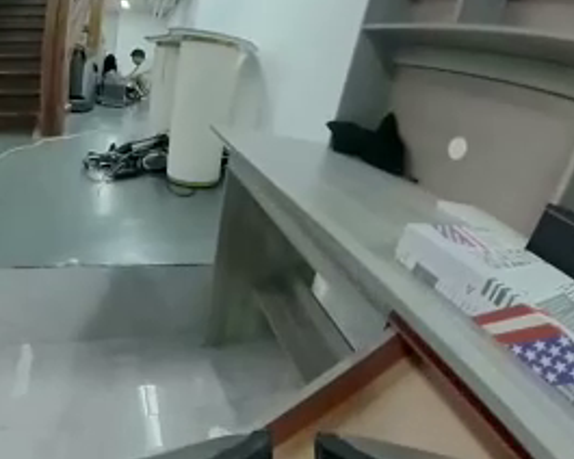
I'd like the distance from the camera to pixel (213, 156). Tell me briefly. In camera coordinates, pixel (213, 156) has a depth of 1739 millimetres.
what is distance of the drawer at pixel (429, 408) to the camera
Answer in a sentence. From the lens, the drawer at pixel (429, 408) is about 278 millimetres away.
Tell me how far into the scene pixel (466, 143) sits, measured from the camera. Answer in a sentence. From the look of it, pixel (466, 143) is 666 millimetres from the camera.
